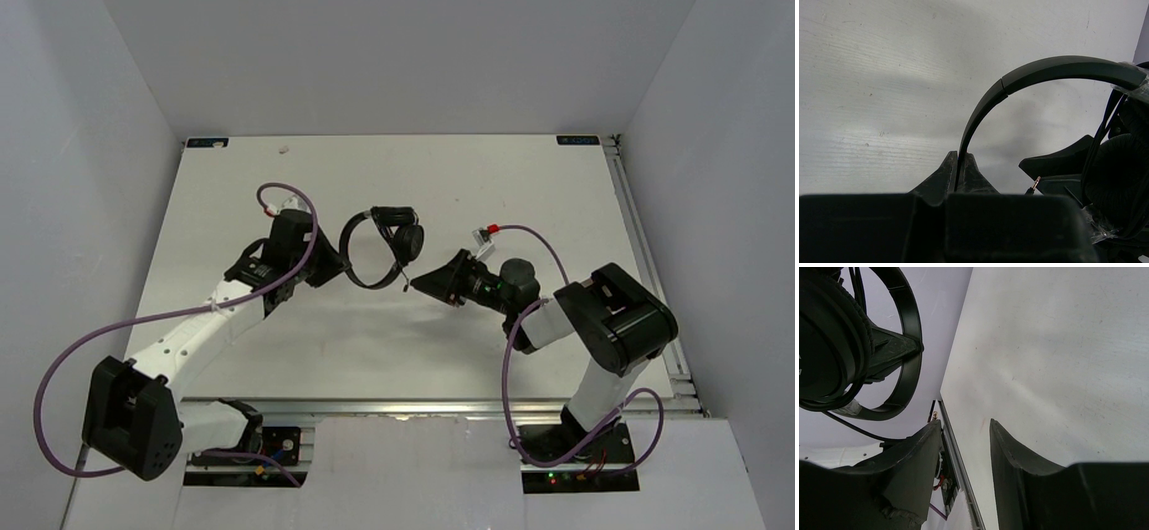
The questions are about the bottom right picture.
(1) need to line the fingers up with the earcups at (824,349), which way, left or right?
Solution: left
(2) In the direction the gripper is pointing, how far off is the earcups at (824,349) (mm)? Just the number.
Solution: 6
